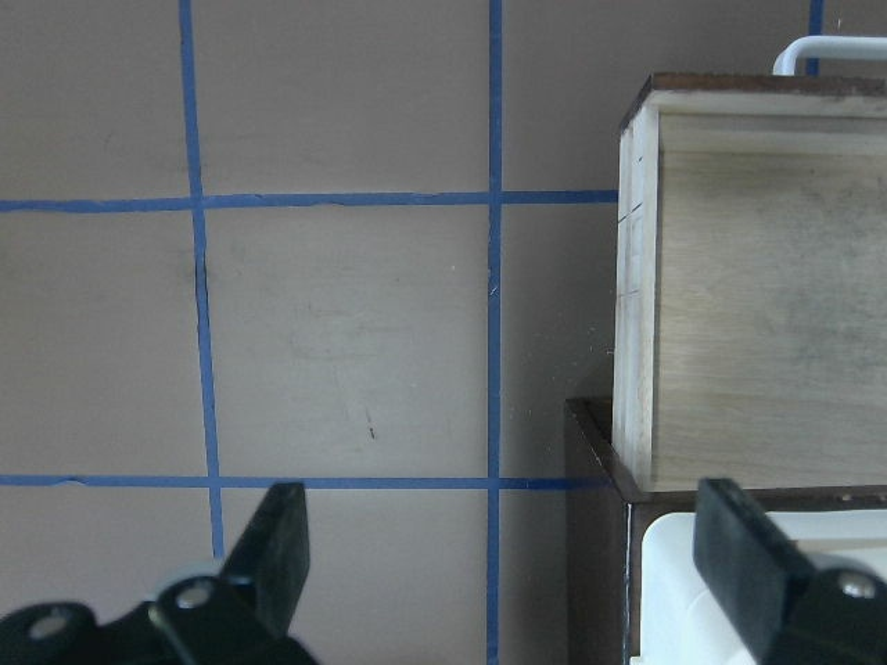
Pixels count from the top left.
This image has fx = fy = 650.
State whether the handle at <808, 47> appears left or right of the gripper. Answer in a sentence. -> To grasp the handle at <808, 47>, the jaws have to slide right.
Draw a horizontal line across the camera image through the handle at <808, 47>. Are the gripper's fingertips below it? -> Yes.
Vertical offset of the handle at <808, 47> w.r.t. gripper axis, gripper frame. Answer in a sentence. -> For the arm to point straight at the handle at <808, 47>, its up/down shift in the gripper's own frame is 15.3 centimetres up.
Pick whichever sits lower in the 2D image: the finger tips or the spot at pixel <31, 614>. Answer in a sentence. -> The spot at pixel <31, 614> is lower in the 2D image.
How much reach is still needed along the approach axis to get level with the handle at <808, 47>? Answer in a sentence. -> The forward distance from the fingertips along the gripper's pointing direction to the handle at <808, 47> is 24.6 centimetres.
